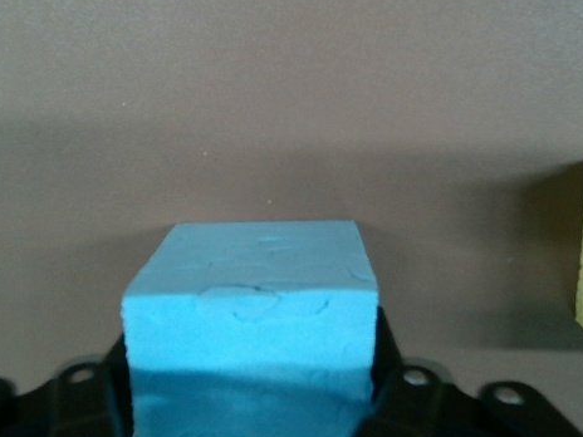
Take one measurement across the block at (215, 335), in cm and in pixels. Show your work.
True span: about 6.0 cm
Edge pixels: (126, 335), (375, 335)
Apparent span = 375 - 126 = 249 px
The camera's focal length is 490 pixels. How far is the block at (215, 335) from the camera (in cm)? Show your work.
Depth = focal length * true span / apparent span = 490 * 6.0 / 249 = 11.8 cm
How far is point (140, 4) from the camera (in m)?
0.155
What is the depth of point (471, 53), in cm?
15.7
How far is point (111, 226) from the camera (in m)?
0.167
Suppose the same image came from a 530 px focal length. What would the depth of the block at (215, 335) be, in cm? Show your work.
Depth = focal length * true span / apparent span = 530 * 6.0 / 249 = 12.8 cm
